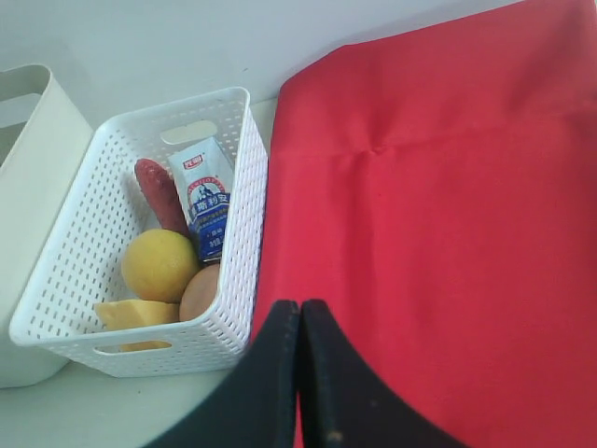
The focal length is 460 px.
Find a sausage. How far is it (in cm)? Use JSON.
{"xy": [156, 184], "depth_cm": 39.6}
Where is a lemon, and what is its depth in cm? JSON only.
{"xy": [160, 263], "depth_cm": 33.8}
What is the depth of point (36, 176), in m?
0.344
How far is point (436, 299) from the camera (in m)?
0.302
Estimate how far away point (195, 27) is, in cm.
44.4
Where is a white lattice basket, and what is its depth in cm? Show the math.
Location: (104, 212)
Edges: (124, 376), (158, 106)
Apparent span = √((158 − 124)² + (376 − 106)²) = 272 px
Physical span ≈ 22.1 cm
Depth = focal length × physical span / apparent span = 460 × 22.1 / 272 = 37.4 cm
